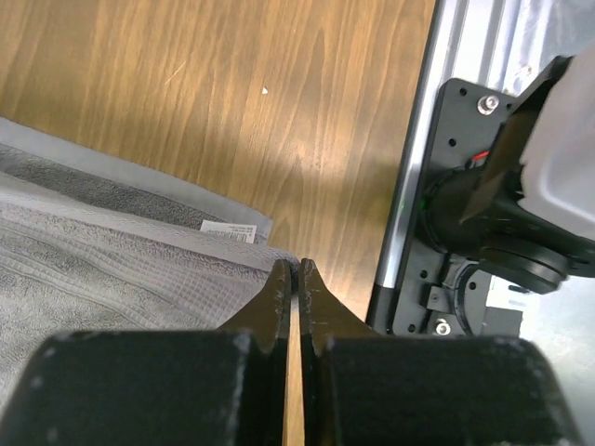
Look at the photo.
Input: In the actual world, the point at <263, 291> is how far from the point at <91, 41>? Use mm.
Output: They're about 238 millimeters apart.
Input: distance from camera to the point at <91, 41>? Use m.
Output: Its depth is about 0.246 meters.
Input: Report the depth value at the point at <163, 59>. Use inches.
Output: It's about 9.9 inches away.
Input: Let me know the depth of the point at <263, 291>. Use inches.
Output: About 4.2 inches from the camera.
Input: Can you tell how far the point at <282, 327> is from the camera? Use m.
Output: Close to 0.081 meters.
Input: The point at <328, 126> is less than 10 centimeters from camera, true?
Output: No
